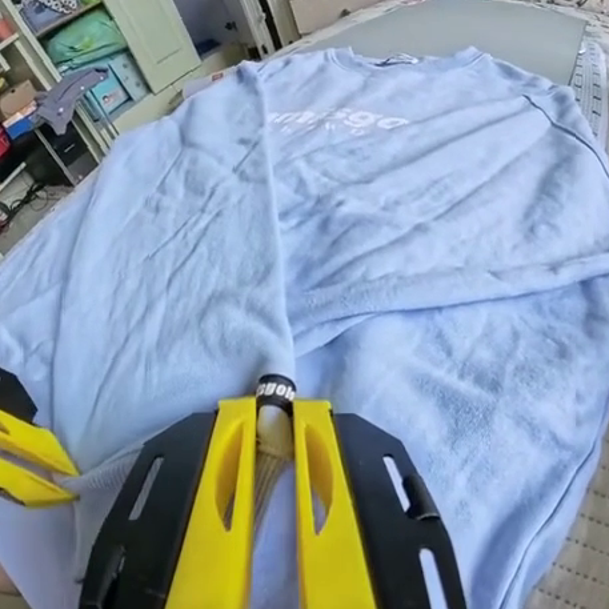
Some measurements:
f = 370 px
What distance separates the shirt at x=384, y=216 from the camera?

26.3 cm.

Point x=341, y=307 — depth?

20.7 cm.

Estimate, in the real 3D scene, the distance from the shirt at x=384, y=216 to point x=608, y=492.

22.1 cm.

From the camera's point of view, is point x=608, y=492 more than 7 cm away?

Yes.

